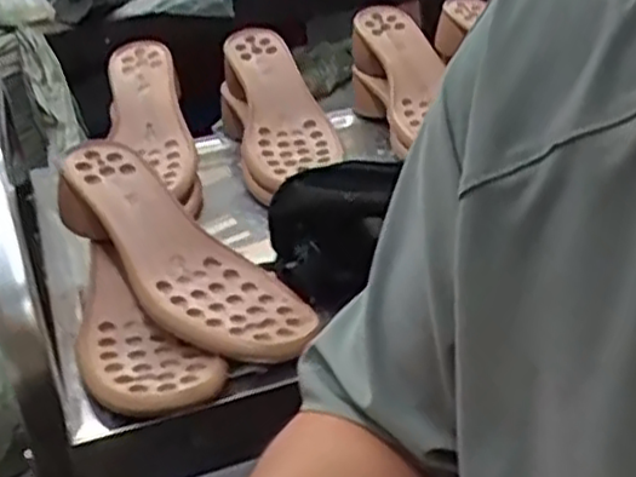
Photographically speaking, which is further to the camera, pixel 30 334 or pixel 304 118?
pixel 304 118

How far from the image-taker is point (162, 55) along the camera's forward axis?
2.860ft

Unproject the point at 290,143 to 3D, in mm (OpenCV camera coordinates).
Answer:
(-27, -92, 799)

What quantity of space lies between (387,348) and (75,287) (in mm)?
363

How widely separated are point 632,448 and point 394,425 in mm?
118

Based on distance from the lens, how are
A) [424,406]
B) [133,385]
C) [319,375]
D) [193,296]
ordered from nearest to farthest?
[424,406]
[319,375]
[133,385]
[193,296]

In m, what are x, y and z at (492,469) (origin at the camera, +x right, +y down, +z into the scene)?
(0.070, 0.093, 0.332)

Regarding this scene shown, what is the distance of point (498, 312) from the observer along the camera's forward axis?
0.310 metres

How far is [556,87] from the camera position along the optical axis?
0.287 m

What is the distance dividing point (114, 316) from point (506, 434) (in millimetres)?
324

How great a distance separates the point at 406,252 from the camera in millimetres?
357

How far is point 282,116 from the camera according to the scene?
0.830 m

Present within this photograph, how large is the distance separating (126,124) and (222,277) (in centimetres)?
28.1

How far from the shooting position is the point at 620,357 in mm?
273

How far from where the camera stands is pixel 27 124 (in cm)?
139.1

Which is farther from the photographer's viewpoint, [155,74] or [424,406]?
[155,74]

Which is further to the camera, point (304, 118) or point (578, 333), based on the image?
point (304, 118)

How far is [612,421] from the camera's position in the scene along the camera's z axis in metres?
0.278

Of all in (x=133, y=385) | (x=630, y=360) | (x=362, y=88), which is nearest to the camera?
(x=630, y=360)

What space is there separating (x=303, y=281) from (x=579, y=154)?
31.5cm

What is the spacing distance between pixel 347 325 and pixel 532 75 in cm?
17.1

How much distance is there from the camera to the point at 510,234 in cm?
30.0

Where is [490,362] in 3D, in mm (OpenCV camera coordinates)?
(66, 48, 320)
